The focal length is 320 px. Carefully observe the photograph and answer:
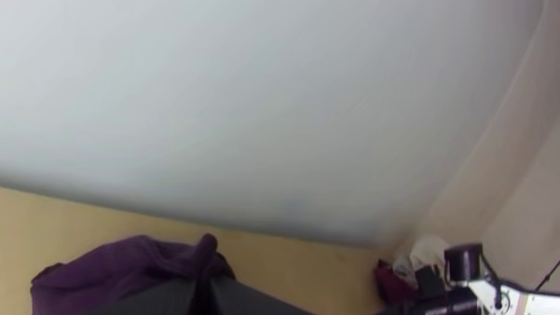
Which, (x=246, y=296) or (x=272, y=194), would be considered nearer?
(x=246, y=296)

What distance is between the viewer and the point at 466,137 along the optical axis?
3.443 ft

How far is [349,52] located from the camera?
64.3 cm

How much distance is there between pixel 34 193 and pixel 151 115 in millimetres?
287

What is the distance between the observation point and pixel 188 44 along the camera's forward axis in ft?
1.64

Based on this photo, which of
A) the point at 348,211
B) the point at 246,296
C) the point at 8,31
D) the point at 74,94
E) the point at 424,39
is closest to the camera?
the point at 246,296

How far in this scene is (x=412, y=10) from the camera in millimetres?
647

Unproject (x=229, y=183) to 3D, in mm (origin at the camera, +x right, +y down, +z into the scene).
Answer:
(-109, 56, 694)

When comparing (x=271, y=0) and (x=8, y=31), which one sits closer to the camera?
(x=8, y=31)

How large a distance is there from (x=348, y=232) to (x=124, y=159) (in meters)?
0.73

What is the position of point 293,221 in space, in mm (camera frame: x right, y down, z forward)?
(38, 170, 861)

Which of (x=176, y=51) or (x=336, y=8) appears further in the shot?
(x=336, y=8)

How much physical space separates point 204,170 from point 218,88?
179 millimetres

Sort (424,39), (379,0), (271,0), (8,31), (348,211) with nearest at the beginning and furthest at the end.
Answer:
(8,31), (271,0), (379,0), (424,39), (348,211)

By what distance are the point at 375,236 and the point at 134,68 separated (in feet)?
3.19

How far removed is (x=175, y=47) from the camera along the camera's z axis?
49.2cm

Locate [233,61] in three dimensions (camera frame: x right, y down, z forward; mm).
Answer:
(-76, -172, 550)

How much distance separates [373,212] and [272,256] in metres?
0.52

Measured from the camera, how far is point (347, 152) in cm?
80.1

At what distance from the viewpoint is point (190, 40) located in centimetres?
49.7

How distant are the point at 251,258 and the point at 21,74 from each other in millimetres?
520

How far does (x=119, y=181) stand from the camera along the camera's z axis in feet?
1.88

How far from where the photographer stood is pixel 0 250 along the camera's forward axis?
0.27m
